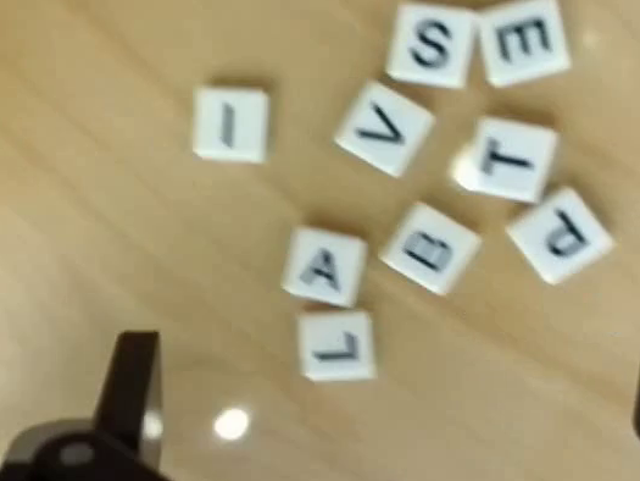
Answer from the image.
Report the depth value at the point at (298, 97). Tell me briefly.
The camera is 9.5 in from the point at (298, 97).

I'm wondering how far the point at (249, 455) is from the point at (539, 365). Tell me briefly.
3.5 in or so.

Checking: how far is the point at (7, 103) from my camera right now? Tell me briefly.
It's roughly 10.0 in from the lens.

